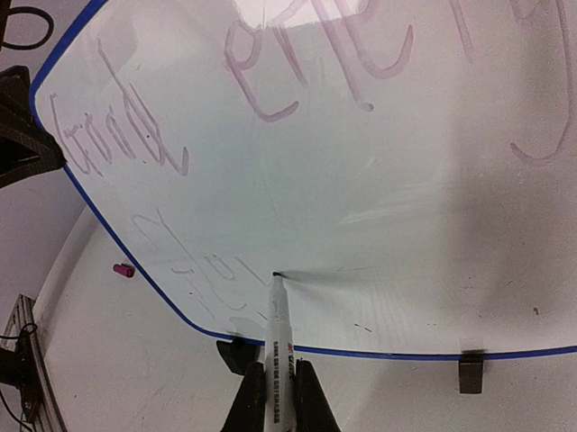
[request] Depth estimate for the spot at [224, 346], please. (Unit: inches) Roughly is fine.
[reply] 8 inches.
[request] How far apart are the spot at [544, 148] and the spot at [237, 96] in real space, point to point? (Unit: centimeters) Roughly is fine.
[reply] 9 centimeters.
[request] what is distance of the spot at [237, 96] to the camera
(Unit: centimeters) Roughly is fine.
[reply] 9 centimeters.
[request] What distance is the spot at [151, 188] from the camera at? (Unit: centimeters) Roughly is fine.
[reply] 14 centimeters.
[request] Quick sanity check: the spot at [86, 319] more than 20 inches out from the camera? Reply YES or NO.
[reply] NO.
